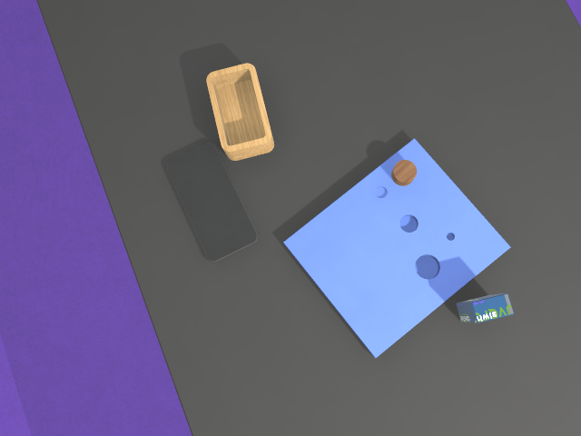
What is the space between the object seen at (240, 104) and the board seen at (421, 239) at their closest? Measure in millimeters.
102
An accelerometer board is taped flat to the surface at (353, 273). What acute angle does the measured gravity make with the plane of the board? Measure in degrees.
90
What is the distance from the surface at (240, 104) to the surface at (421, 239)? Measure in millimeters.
279
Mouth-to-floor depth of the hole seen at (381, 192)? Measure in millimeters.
3
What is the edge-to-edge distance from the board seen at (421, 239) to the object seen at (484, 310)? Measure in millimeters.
11
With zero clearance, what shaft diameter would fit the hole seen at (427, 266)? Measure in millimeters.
29
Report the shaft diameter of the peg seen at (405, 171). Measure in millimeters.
27
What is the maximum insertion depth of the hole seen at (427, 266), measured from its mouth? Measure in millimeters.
12
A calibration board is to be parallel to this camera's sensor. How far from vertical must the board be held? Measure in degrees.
80
